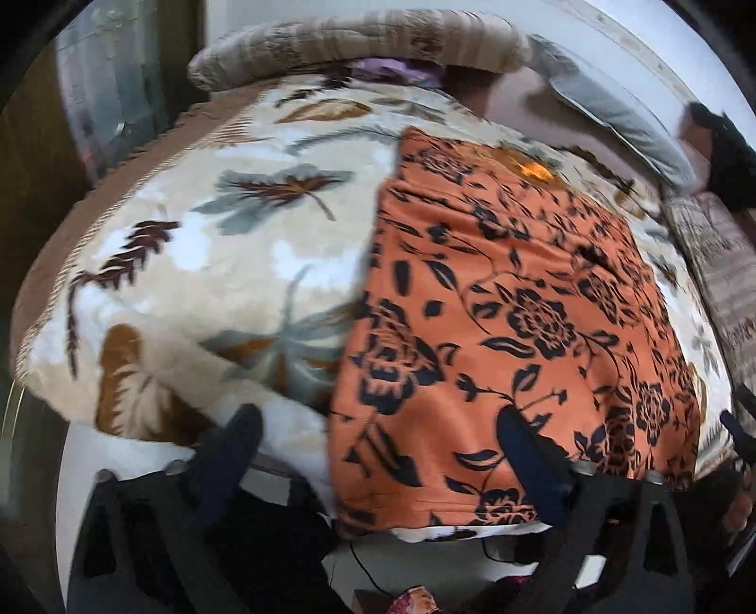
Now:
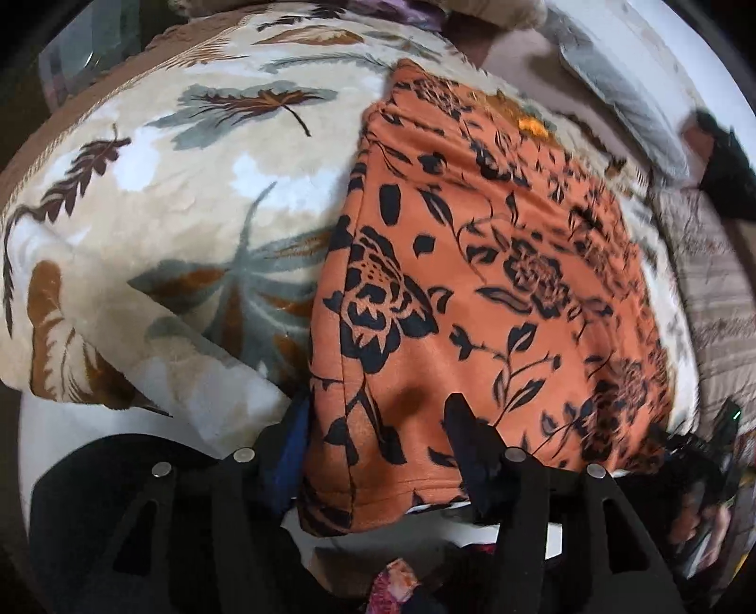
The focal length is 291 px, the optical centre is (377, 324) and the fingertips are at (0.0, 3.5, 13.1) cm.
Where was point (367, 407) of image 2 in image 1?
[386, 440]
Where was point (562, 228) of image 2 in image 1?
[565, 271]
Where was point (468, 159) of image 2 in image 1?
[471, 224]
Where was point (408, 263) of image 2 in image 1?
[418, 326]
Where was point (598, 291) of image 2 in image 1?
[604, 325]
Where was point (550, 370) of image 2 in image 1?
[557, 404]
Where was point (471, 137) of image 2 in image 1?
[473, 200]
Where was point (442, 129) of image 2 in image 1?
[446, 198]
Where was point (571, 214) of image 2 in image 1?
[573, 255]
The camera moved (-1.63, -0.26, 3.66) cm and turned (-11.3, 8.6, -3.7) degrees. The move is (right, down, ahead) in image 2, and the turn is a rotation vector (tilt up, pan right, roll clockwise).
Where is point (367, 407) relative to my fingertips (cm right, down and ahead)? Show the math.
Match in image 1: (386, 440)
Lens distortion: small
Without the rotation = (386, 440) rotated by (11.3, -8.6, 3.7) degrees = (337, 377)
Parallax in x = 337 - 367 = -30 px
Pixels from centre = 337 - 377 = -40 px
Depth = (focal length · move right - pixels from centre · move ahead) / parallax = (291 · (-1.63) - (-40) · 3.66) / (-30) = (-474.33 - (-146.4)) / (-30) = -327.93 / (-30) = 10.9 cm
Right of the camera = (x - centre x) · depth / focal length = (367 - 377) · 10.9 / 291 = -0.4 cm
Down from the camera = (y - centre y) · depth / focal length = (407 - 324) · 10.9 / 291 = 3.1 cm
From the fingertips = (right, down, depth) - fingertips = (-0.4, 3.1, 10.9) - (0.0, 3.5, 13.1) = (-0.4, -0.4, -2.2) cm
Between the fingers? yes
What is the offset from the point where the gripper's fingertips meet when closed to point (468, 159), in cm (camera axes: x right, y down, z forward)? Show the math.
Match in image 1: (471, 224)
Lens distortion: too large to triangulate
Estimated depth ≈ 19.4 cm
Right of the camera ≈ 7.2 cm
Down from the camera ≈ -13.0 cm
From the fingertips = (right, down, depth) - fingertips = (7.2, -13.0, 19.4) - (0.0, 3.5, 13.1) = (7.2, -16.5, 6.3) cm
Between the fingers? no
